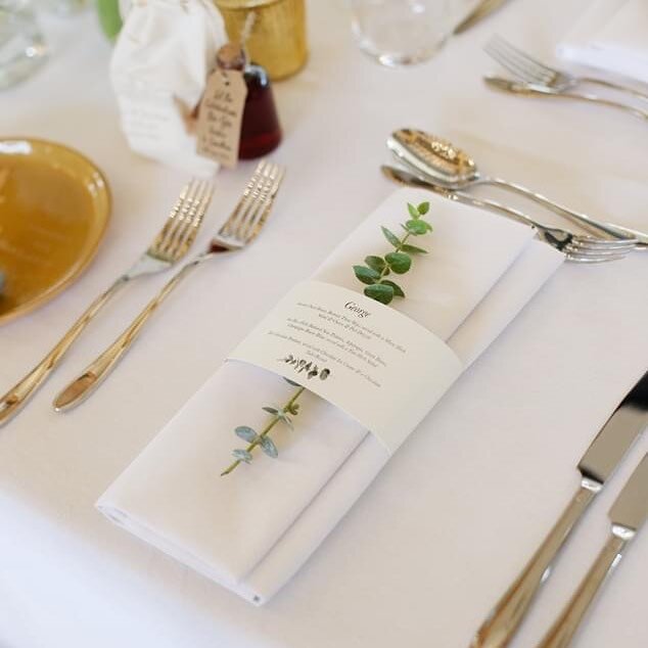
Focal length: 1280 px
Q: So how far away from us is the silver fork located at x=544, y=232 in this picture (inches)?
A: 27.8 inches
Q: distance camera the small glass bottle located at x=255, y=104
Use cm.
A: 76.9 centimetres
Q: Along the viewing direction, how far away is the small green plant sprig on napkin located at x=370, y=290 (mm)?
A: 641 millimetres
